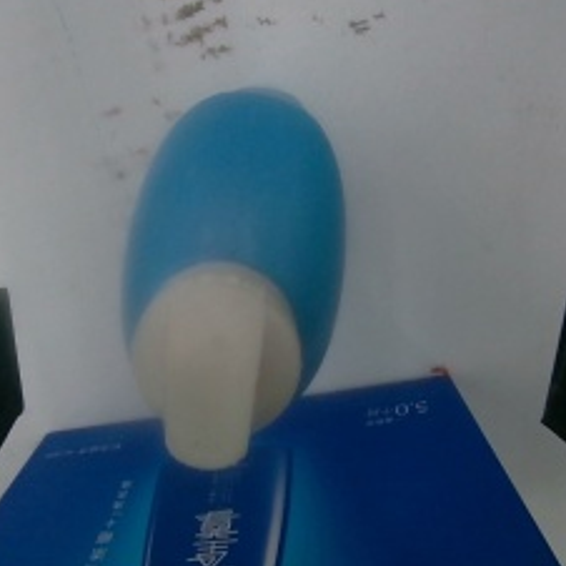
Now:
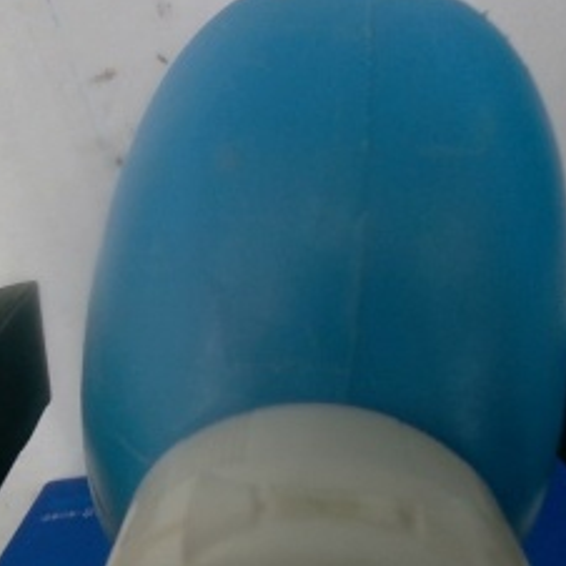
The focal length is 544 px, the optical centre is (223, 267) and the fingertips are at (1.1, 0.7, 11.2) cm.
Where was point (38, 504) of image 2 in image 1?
[41, 448]
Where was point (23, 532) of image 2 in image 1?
[27, 470]
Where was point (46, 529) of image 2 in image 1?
[48, 466]
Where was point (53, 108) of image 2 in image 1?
[73, 134]
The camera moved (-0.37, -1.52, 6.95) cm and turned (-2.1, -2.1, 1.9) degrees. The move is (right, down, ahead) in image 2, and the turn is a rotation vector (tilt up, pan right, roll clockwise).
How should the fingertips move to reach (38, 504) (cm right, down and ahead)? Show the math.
Match in image 1: (41, 448)
Lens distortion: small
With the camera's turn undone = (41, 448) rotated by (2.1, 2.1, -1.9) degrees = (70, 430)
Parallax in y = 430 − 504 = -74 px
Pixels from centre = 430 − 267 = 163 px
Depth = (focal length × move down − pixels from centre × move ahead) / parallax = (544 × (-1.52) − 163 × 6.95) / (-74) = (-826.88 − 1132.85) / (-74) = -1959.73 / (-74) = 26.5 cm
Right of the camera ≈ -9.0 cm
Down from the camera ≈ 11.7 cm
From the fingertips = (right, down, depth) − fingertips = (-9.0, 11.7, 26.5) − (1.1, 0.7, 11.2) = (-10.1, 11.0, 15.3) cm
Between the fingers? no
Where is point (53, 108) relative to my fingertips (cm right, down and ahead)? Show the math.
Match in image 1: (73, 134)
Lens distortion: small
With the camera's turn undone = (73, 134) rotated by (2.1, 2.1, -1.9) degrees = (88, 119)
Parallax in x = 88 − 53 = 35 px
Pixels from centre = 88 − 223 = -135 px
Depth = (focal length × move right − pixels from centre × move ahead) / parallax = (544 × (-0.37) − (-135) × 6.95) / 35 = (-201.28 − (-938.25)) / 35 = 736.97 / 35 = 21.1 cm
Right of the camera = (x − centre x) × depth / focal length = (53 − 223) × 21.1 / 544 = -6.6 cm
Down from the camera = (y − centre y) × depth / focal length = (108 − 267) × 21.1 / 544 = -6.2 cm
From the fingertips = (right, down, depth) − fingertips = (-6.6, -6.2, 21.1) − (1.1, 0.7, 11.2) = (-7.7, -6.9, 9.9) cm
Between the fingers? no
